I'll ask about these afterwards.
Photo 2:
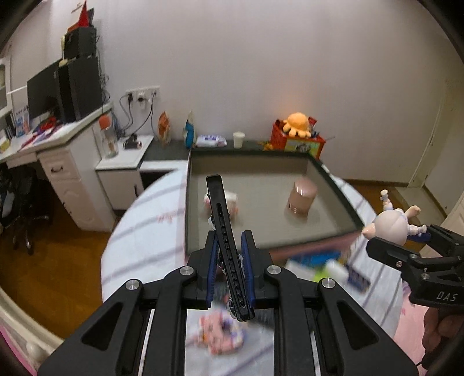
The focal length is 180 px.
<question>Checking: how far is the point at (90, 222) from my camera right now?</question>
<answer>Close to 94.8 centimetres.</answer>
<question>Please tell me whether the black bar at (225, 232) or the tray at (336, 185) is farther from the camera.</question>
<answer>Farther: the tray</answer>
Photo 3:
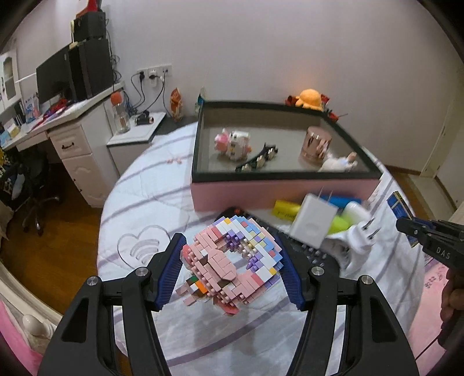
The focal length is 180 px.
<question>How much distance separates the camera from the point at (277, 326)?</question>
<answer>Estimated at 12.4 centimetres.</answer>
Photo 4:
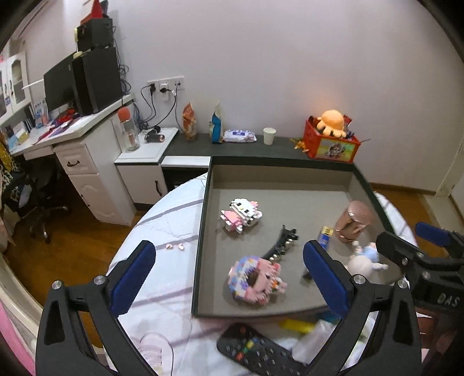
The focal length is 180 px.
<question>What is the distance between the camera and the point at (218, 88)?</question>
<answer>About 95.1 centimetres from the camera.</answer>
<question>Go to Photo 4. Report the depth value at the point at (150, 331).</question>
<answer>It's 14.5 centimetres away.</answer>
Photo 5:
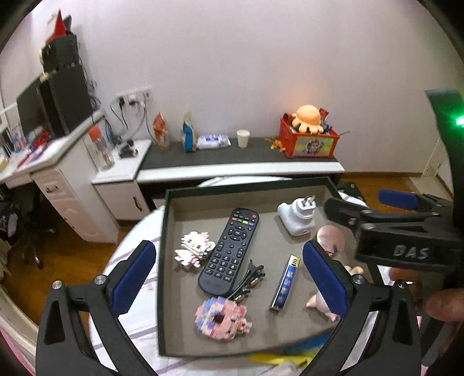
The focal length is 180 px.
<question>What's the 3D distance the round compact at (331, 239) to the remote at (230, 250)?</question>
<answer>~14.0 centimetres</answer>
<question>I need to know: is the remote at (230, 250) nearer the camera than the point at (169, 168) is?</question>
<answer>Yes</answer>
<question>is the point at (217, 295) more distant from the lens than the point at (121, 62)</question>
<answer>No</answer>
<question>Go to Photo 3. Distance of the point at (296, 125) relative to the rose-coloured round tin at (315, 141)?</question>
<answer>It's about 14.3 centimetres.</answer>
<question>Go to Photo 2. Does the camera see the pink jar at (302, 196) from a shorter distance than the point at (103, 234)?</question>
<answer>Yes</answer>
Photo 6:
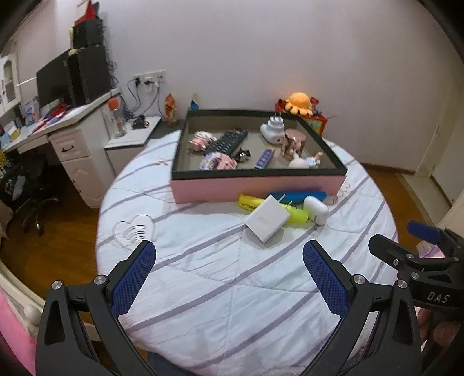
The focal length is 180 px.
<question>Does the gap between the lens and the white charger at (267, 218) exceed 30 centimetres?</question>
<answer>No</answer>
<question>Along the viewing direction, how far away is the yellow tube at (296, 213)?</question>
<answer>It's about 23.9 centimetres away.</answer>
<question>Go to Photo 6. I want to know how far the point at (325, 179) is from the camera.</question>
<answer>It's about 25.9 centimetres away.</answer>
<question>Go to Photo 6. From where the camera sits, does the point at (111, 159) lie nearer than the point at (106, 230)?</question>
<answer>No</answer>
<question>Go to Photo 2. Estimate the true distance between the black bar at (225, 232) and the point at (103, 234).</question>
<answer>128.9 centimetres or so.</answer>
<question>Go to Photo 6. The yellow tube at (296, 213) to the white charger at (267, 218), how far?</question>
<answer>5.0 centimetres or so.</answer>
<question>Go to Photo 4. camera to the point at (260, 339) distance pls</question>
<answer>Looks like 14.0 centimetres.</answer>
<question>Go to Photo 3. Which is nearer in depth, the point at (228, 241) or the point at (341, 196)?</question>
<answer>It looks like the point at (228, 241) is nearer.</answer>
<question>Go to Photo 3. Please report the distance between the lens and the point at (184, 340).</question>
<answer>I'd say 11.3 centimetres.</answer>
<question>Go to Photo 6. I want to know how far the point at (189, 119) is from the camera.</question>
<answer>It's 39.9 centimetres away.</answer>
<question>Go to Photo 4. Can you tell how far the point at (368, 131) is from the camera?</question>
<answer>I'd estimate 99.7 centimetres.</answer>
